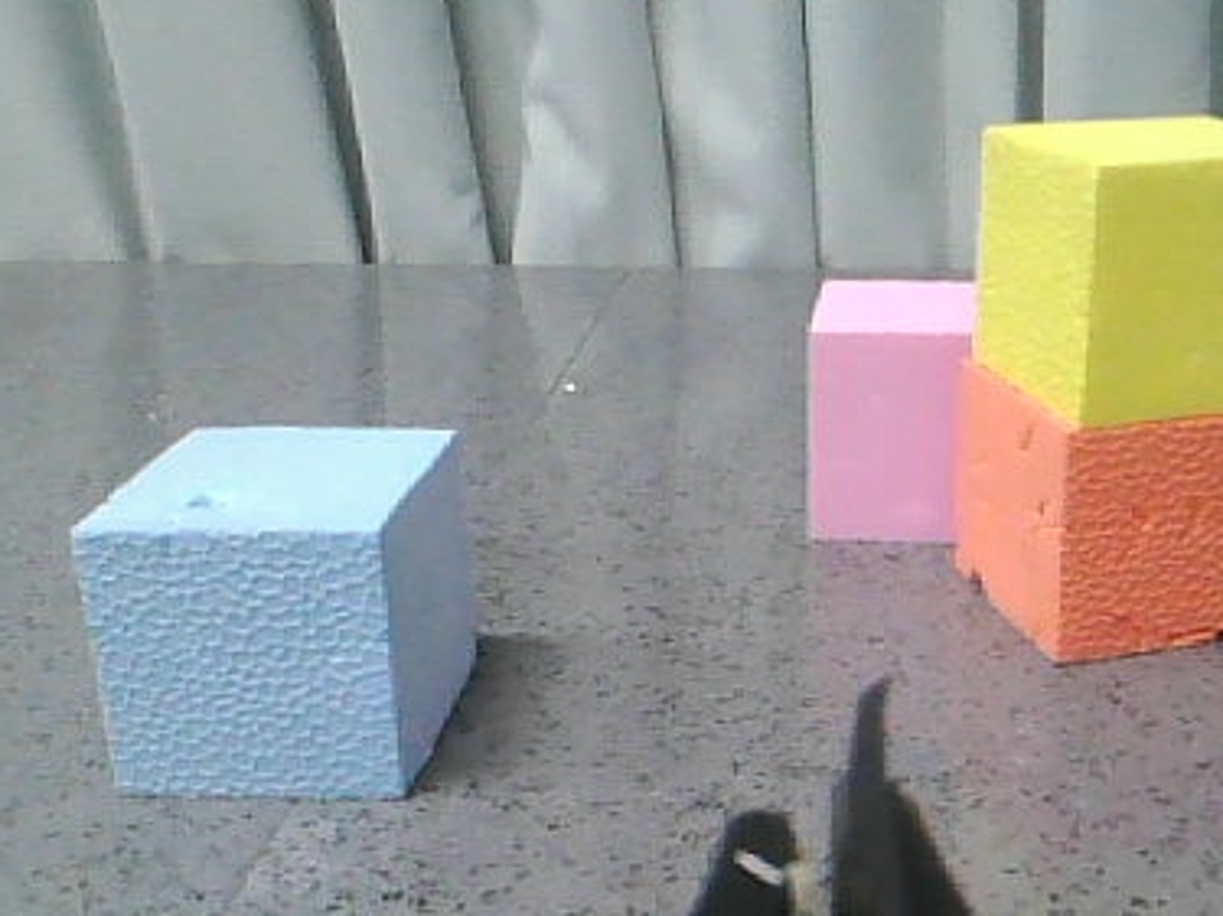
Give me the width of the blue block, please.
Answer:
Approximately 8.4 cm.
